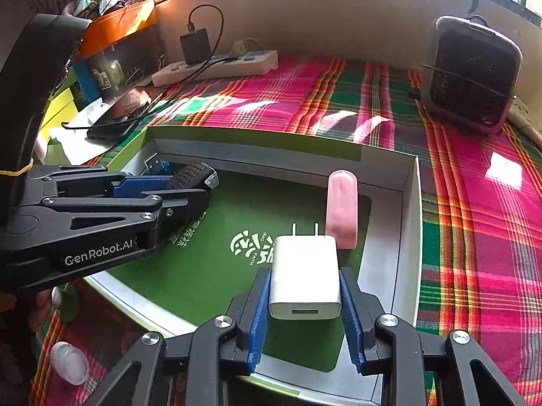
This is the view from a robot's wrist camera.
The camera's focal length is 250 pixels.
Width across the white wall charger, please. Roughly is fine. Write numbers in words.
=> three centimetres
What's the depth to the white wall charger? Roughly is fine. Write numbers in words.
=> eleven centimetres
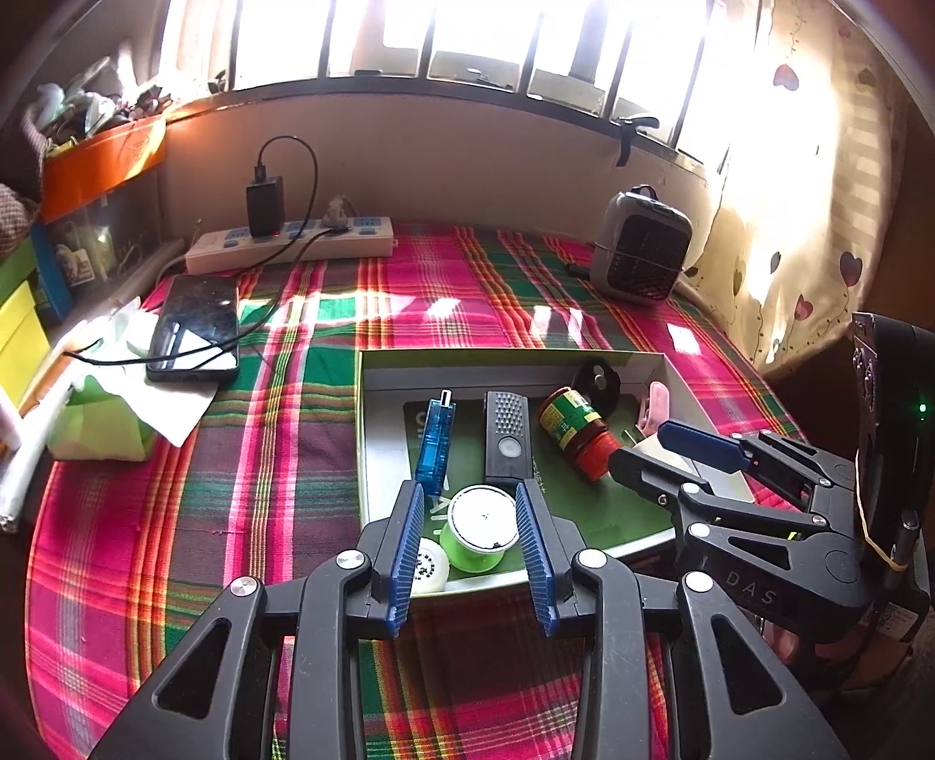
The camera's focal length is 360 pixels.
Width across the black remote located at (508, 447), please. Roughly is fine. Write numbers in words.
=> three centimetres
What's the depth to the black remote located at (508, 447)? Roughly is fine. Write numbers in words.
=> nineteen centimetres
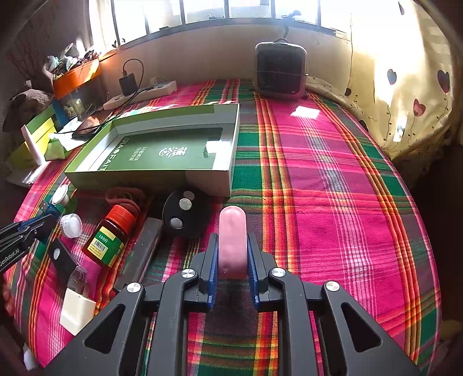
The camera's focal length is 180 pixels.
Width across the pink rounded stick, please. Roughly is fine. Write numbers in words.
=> two centimetres
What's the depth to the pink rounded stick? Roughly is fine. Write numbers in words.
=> twelve centimetres
